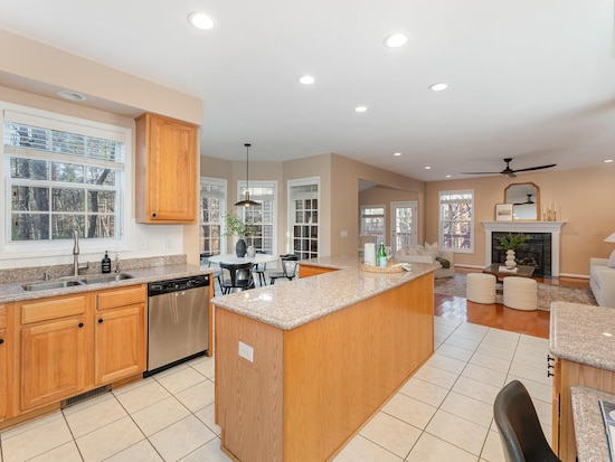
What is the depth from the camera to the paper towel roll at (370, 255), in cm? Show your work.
Opposite edges: (370, 242), (370, 266)
Actual span across the view ≈ 22.8 cm
Apparent span = 266 − 242 = 24 px
Focal length ≈ 300 px
Depth = focal length × actual span / apparent span = 300 × 22.8 / 24 = 285.0 cm
